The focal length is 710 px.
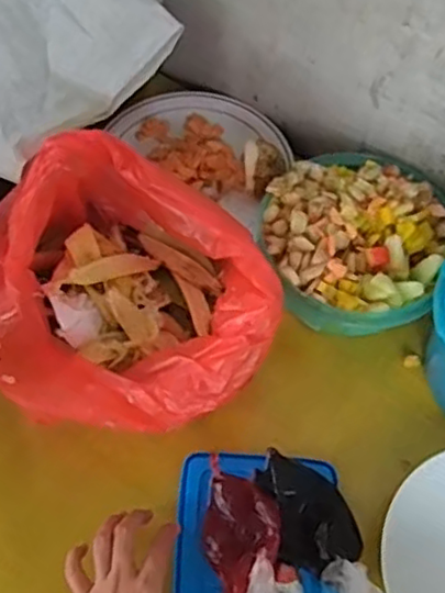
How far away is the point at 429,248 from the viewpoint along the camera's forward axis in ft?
2.237

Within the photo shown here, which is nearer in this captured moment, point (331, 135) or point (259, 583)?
point (259, 583)

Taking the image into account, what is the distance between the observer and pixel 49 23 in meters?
0.725

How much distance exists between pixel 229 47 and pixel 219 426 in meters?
0.417

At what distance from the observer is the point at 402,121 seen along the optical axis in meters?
0.703

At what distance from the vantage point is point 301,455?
2.137ft

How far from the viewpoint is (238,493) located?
592 millimetres

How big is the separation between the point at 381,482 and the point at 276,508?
108mm

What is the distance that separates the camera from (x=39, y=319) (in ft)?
2.043

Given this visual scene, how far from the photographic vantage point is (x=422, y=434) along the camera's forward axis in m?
0.658

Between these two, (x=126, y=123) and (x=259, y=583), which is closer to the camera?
(x=259, y=583)

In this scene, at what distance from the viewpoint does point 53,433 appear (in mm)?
646

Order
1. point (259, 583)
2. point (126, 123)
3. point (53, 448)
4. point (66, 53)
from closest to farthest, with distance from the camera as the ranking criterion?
point (259, 583) → point (53, 448) → point (66, 53) → point (126, 123)

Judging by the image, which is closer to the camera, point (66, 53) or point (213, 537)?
point (213, 537)

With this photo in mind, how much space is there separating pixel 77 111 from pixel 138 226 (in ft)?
0.426

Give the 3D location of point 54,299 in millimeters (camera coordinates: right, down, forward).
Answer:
(-151, 3, 628)

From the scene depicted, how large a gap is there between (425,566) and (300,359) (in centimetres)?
21.2

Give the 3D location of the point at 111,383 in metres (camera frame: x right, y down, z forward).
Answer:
(-0.093, 0.073, 0.587)

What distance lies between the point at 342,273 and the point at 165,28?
30.2 centimetres

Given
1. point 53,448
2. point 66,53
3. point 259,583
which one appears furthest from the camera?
point 66,53

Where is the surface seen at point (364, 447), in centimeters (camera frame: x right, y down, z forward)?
(13.0, 13.9, 65.4)

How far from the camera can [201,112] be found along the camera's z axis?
0.821 meters
